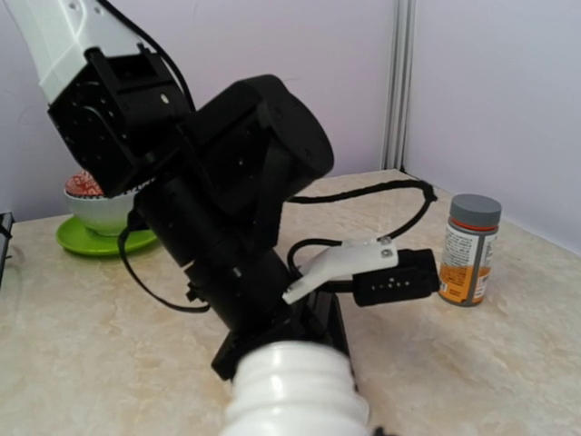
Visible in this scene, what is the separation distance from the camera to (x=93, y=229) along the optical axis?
1.880 ft

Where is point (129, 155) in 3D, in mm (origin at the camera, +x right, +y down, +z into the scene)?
(-90, -36, 257)

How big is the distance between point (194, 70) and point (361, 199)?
34.9 cm

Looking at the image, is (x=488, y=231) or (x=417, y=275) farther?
(x=488, y=231)

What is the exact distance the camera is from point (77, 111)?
0.260m

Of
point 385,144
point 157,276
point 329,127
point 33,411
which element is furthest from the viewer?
point 385,144

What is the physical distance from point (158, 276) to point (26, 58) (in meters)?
0.400

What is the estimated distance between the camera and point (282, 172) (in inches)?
9.37

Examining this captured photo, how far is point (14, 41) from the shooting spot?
597mm

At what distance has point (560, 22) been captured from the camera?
1.890ft

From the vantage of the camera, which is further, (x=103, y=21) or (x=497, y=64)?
(x=497, y=64)

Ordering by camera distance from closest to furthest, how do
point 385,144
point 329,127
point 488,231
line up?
point 488,231, point 329,127, point 385,144

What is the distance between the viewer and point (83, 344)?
1.291 ft

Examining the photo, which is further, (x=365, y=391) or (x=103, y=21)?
(x=365, y=391)

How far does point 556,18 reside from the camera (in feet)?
1.907

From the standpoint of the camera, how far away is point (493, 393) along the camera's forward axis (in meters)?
0.346

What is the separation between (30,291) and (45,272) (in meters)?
0.043

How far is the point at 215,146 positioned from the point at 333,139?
2.229 feet

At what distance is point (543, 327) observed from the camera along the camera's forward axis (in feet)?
1.403

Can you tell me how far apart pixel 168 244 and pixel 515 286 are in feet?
1.340

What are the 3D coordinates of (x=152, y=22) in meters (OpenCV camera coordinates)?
(-0.207, -0.306, 0.676)

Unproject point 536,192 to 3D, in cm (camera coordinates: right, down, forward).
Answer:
(39.1, -4.1, 67.0)

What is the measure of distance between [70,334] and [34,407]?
0.315ft
